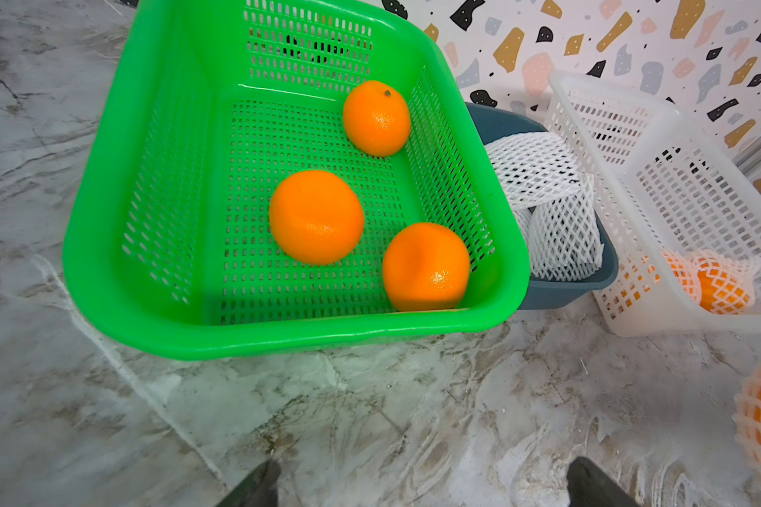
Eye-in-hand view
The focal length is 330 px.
**Question:** what's the forward distance to the green basket @ (107, 268) from the fingertips along the approach axis
(A) 45 mm
(B) 23 mm
(C) 87 mm
(D) 12 mm
**Answer:** (C)

**Question:** Homework: in the wrist camera image, how far above or below the gripper axis is the green basket @ (107, 268)?
(A) 23 mm up
(B) 23 mm down
**Answer:** (A)

**Question:** Does the green basket @ (107, 268) lie left or right of the jaws?
(A) left
(B) right
**Answer:** (A)

